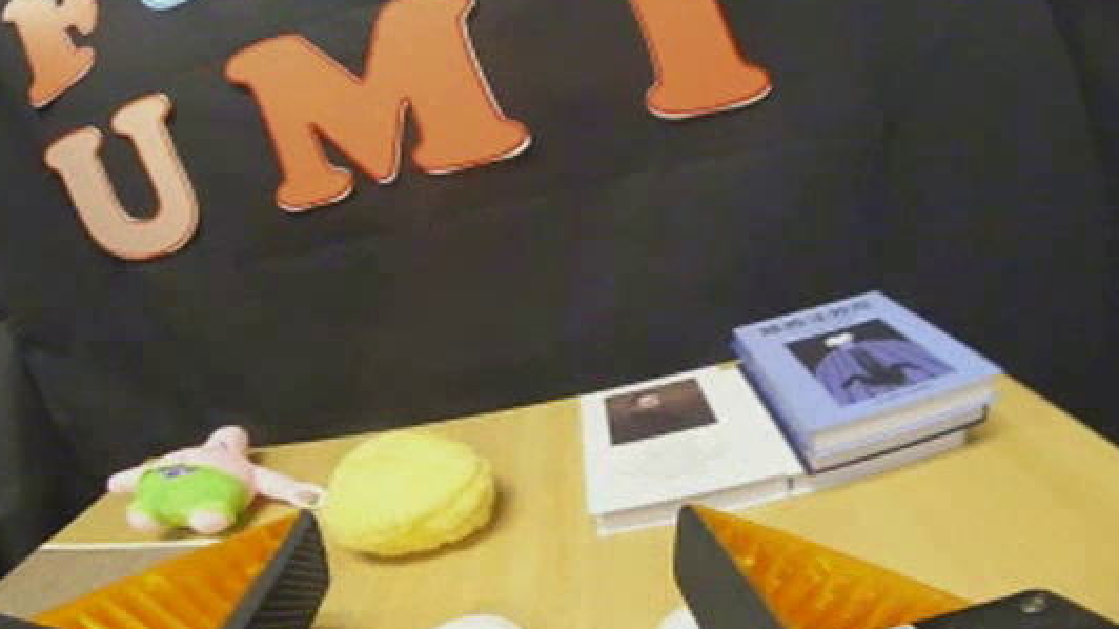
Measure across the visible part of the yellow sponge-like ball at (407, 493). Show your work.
Actual span ≈ 14.2 cm
Edge pixels: (327, 493), (493, 493)
Span in pixels = 493 − 327 = 166 px
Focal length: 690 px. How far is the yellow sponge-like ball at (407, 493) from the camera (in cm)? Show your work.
Distance from the camera = focal length × actual span ÷ span in pixels = 690 × 14.2 ÷ 166 = 59.0 cm
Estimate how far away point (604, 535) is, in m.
0.529
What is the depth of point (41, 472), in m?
1.074
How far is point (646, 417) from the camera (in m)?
0.686
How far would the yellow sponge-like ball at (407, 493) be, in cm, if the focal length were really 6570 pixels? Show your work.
Distance from the camera = focal length × actual span ÷ span in pixels = 6570 × 14.2 ÷ 166 = 562.0 cm
